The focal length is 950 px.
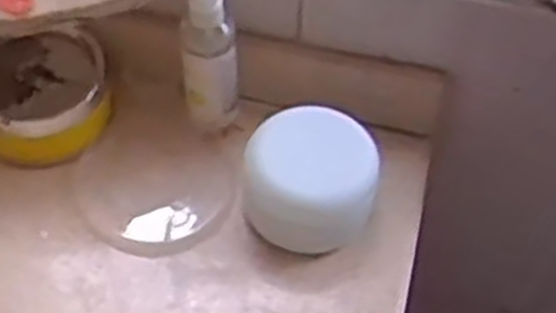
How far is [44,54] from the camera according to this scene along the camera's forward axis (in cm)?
69.3

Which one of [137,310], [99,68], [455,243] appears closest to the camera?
[137,310]

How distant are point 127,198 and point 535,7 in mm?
310

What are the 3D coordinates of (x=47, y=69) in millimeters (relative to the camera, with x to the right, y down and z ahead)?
(-166, -63, 695)

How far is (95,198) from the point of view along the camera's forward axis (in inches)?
26.68

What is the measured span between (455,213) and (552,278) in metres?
0.133

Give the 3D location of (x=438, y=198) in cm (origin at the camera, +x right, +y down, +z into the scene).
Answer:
(13.5, 3.5, 79.9)

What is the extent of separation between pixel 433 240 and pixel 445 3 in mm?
286

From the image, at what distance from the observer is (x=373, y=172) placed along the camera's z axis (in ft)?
2.061

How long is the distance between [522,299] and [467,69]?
32.4cm

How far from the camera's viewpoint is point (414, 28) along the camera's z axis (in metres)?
0.650

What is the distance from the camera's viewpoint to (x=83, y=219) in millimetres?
670

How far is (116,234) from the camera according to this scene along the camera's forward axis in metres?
0.663

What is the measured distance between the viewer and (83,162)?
685 millimetres

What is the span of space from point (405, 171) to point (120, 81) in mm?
219

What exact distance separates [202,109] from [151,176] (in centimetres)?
6.2

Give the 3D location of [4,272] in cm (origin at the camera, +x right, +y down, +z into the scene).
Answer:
(-18.2, 7.8, 63.9)

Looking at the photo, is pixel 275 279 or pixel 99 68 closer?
pixel 275 279

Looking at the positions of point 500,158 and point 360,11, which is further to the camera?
point 500,158

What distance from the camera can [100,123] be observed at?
69.0 cm

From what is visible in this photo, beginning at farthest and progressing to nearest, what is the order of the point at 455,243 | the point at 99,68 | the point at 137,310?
the point at 455,243, the point at 99,68, the point at 137,310

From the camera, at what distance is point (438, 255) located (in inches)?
34.31

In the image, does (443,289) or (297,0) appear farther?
(443,289)
